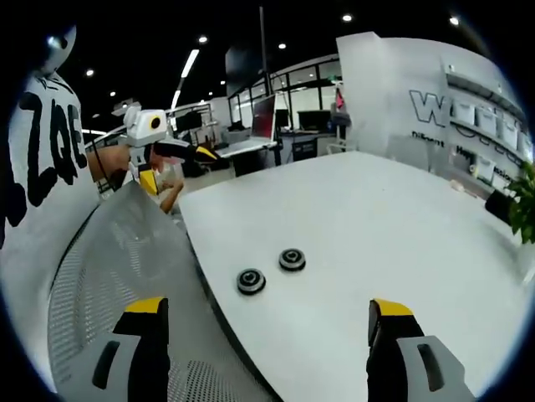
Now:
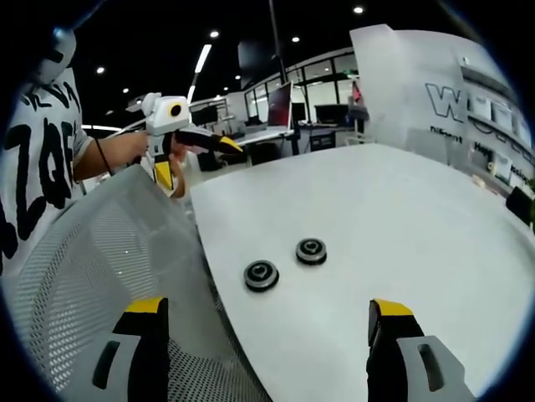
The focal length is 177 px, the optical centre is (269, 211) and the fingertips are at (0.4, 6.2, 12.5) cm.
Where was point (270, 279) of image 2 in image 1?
[258, 284]
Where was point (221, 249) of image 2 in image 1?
[213, 257]
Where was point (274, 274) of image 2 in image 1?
[262, 280]
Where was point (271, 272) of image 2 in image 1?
[259, 278]
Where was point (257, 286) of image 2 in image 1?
[247, 290]
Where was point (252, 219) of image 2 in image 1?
[239, 230]
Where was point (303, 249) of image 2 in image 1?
[285, 258]
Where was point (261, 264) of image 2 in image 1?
[250, 271]
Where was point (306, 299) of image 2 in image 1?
[289, 300]
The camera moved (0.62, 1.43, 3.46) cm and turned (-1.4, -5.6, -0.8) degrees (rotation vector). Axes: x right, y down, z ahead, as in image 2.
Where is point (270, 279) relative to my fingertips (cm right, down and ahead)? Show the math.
Same point in image 1: (258, 284)
Lens distortion: small
With the camera's turn undone = (258, 284) rotated by (1.4, 5.6, 0.8) degrees = (274, 279)
Disparity in x = 274 - 270 = 4 px, too small to triangulate
Depth ≈ 19.6 cm
Right of the camera ≈ 0.1 cm
Down from the camera ≈ 7.9 cm
From the fingertips = (right, down, depth) - fingertips = (0.1, 7.9, 19.6) - (0.4, 6.2, 12.5) = (-0.3, 1.7, 7.1) cm
Between the fingers? no
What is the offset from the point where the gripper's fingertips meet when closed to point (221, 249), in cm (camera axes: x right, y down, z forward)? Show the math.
Same point in image 1: (213, 257)
Lens distortion: too large to triangulate
Depth ≈ 27.4 cm
Right of the camera ≈ -7.8 cm
Down from the camera ≈ 6.0 cm
From the fingertips = (right, down, depth) - fingertips = (-7.8, 6.0, 27.4) - (0.4, 6.2, 12.5) = (-8.2, -0.2, 14.9) cm
Between the fingers? no
